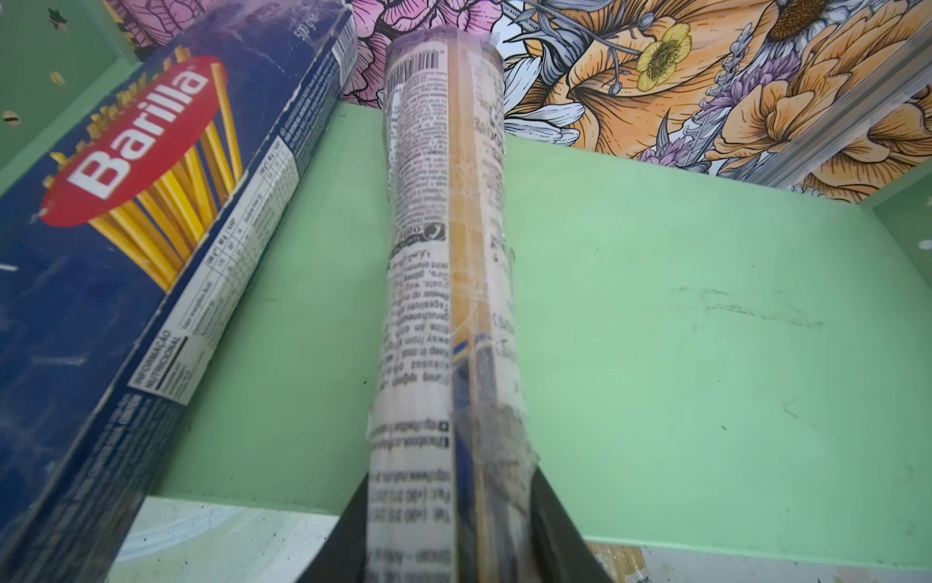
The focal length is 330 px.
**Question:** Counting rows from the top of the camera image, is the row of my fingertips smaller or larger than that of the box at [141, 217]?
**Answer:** larger

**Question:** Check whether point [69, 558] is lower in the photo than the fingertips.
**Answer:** yes

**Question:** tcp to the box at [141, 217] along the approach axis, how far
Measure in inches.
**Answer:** 1.4 in

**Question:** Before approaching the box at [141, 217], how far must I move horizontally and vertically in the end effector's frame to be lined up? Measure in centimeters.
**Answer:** left by 9.3 cm, then up by 5.9 cm

